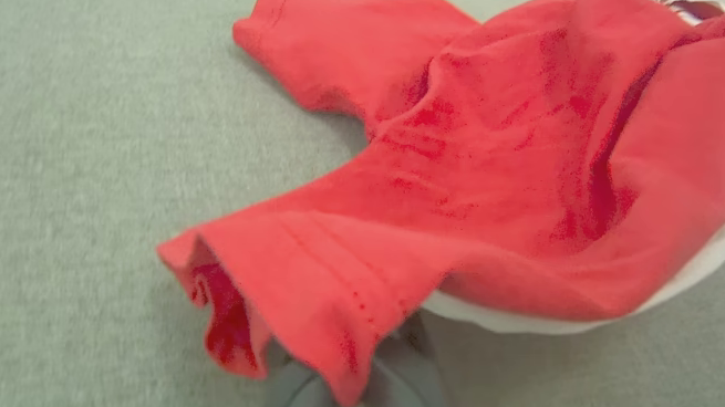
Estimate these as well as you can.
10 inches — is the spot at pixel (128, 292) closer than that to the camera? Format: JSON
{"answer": true}
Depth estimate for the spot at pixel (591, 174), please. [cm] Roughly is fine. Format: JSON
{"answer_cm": 22}
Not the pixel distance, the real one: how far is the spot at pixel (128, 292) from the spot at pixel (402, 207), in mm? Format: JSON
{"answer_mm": 109}
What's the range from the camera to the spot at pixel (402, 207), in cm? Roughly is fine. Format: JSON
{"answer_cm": 22}
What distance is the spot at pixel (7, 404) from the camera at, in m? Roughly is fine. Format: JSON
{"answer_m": 0.14}
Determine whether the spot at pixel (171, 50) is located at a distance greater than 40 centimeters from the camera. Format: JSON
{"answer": false}
